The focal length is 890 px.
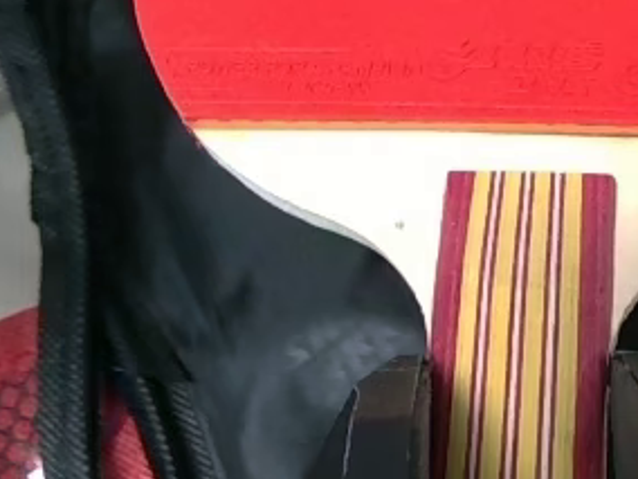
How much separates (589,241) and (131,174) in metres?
0.119

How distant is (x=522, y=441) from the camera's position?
114 millimetres

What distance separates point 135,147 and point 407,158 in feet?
0.308

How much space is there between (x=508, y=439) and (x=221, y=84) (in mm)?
73

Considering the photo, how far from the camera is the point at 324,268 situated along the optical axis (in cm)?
18.8

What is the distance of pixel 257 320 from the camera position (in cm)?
19.0

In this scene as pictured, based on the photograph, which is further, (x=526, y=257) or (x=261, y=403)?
(x=261, y=403)

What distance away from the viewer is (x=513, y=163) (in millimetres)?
132

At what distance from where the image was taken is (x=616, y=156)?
12.9 cm

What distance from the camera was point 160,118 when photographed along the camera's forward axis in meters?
0.213

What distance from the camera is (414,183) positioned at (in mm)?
135

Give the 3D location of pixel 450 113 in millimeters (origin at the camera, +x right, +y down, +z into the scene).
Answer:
(20, -19, 137)

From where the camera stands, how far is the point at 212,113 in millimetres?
147

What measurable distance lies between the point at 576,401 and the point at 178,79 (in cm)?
8.2

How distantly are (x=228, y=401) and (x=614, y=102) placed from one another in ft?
0.324

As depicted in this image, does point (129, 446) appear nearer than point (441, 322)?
No

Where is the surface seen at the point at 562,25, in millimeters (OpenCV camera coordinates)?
(38, -33, 136)

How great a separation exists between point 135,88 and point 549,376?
135 millimetres

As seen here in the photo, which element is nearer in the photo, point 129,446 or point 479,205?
point 479,205

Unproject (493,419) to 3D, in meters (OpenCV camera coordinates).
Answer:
(0.023, 0.024, 0.115)

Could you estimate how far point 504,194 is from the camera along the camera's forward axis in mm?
129
